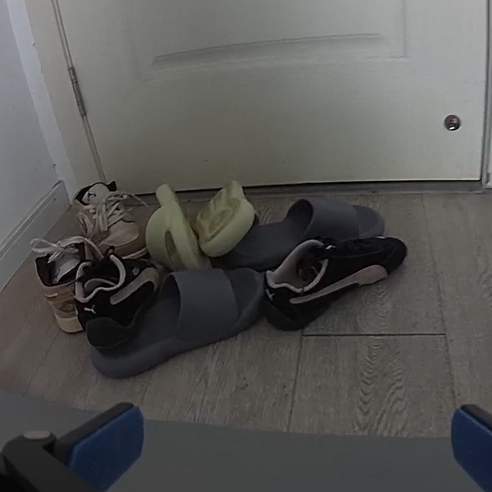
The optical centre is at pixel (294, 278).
<question>What is the position of the grey slide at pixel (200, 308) expressed in the camera frame? Axes: x forward, y right, z up. Answer in m.</question>
<answer>[0.649, -0.134, -0.032]</answer>
